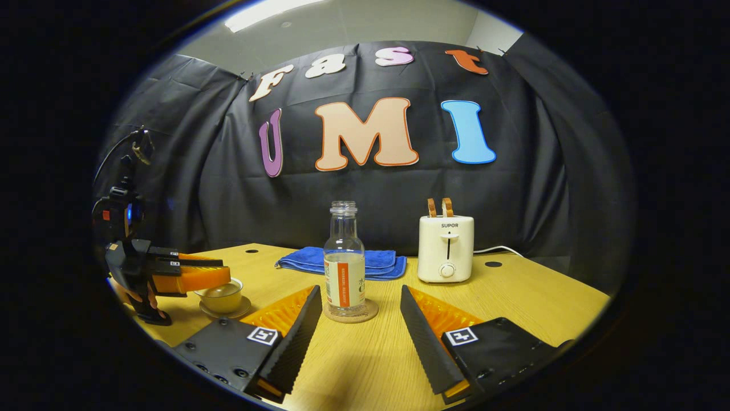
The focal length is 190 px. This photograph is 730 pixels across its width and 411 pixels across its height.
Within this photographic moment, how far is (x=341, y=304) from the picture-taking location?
22.0 centimetres

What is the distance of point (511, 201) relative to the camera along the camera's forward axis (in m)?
0.458

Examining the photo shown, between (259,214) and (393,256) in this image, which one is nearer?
(393,256)

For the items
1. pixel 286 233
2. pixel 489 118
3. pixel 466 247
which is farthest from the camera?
pixel 286 233

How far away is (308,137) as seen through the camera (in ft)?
2.048

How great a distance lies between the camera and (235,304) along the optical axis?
17.4 centimetres

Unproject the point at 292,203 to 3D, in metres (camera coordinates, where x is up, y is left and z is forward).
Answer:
(0.030, 0.281, 0.666)

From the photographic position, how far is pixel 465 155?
48.9cm

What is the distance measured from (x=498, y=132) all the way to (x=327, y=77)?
2.426 feet

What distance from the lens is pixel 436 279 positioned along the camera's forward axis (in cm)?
33.3

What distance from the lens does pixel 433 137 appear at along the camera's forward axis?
20.21 inches

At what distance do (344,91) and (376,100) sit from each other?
152 mm

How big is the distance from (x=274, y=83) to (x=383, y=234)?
1052mm

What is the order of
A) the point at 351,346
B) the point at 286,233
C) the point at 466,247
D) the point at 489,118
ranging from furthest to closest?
the point at 286,233
the point at 489,118
the point at 466,247
the point at 351,346

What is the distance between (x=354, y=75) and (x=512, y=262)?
955 mm

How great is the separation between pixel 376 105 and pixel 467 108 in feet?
1.071

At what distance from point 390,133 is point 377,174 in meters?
0.164

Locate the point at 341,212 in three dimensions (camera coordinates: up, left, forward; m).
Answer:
(-0.003, 0.032, 0.237)

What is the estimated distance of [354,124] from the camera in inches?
22.61

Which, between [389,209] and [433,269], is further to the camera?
[389,209]

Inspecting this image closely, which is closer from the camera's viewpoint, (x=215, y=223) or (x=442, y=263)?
(x=442, y=263)

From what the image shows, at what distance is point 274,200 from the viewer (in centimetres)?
68.8

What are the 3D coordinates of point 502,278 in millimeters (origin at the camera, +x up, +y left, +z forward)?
(-176, -313, 303)
